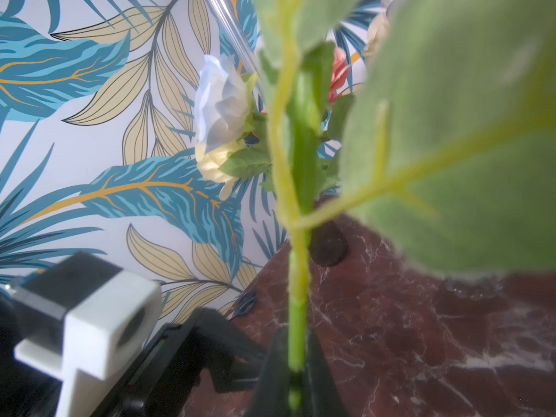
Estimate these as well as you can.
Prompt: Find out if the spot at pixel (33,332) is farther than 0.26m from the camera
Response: nope

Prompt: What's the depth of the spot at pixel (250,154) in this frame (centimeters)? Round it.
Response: 27cm

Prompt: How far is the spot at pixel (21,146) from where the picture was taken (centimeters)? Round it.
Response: 48cm

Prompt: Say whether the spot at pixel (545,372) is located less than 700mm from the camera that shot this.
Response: yep

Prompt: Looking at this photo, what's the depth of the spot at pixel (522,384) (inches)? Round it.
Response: 11in

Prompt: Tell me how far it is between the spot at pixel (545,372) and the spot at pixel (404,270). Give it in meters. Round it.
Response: 0.23m

